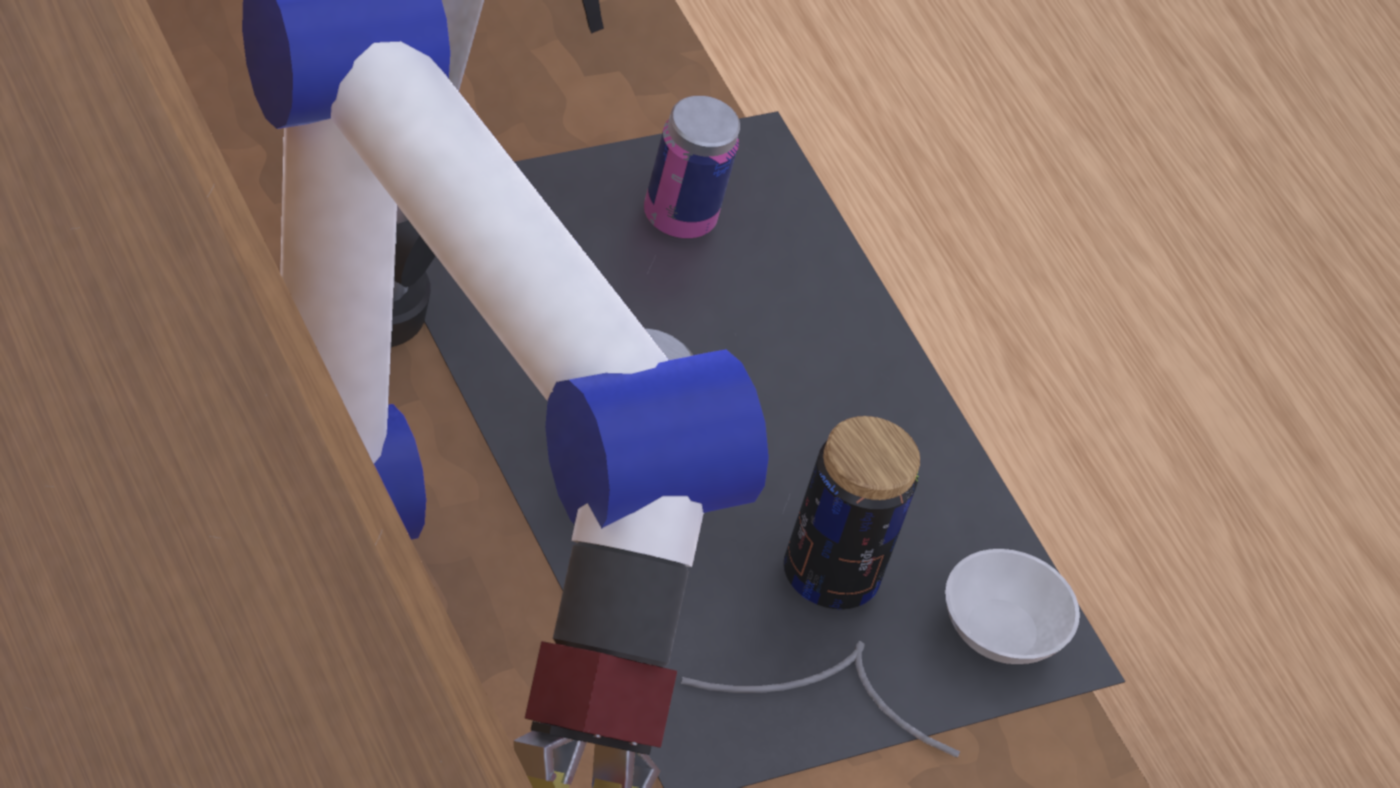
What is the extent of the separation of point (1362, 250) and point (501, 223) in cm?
232.7

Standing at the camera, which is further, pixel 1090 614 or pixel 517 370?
pixel 1090 614

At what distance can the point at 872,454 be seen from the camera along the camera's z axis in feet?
8.73

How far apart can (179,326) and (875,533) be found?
2.123 ft

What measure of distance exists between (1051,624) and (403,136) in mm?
701

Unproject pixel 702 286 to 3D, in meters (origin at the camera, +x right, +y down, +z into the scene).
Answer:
(0.002, -0.085, 2.937)

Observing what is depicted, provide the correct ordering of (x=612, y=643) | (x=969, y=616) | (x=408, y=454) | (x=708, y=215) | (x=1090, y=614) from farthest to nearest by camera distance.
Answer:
(x=1090, y=614)
(x=708, y=215)
(x=969, y=616)
(x=408, y=454)
(x=612, y=643)

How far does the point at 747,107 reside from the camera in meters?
4.41

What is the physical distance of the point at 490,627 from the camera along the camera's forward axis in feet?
8.79

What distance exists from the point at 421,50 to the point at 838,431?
47.5 centimetres

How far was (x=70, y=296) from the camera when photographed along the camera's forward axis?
242.6cm

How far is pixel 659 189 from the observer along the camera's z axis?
2936 mm

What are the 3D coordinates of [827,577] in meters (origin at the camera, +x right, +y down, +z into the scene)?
(0.093, 0.134, 2.716)

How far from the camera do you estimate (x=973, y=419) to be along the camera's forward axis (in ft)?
13.61

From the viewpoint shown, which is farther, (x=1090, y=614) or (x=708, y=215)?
(x=1090, y=614)

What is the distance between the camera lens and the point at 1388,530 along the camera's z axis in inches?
163.73

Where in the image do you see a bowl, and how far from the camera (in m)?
(1011,606), 2.777 m

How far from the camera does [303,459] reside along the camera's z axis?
2058 mm
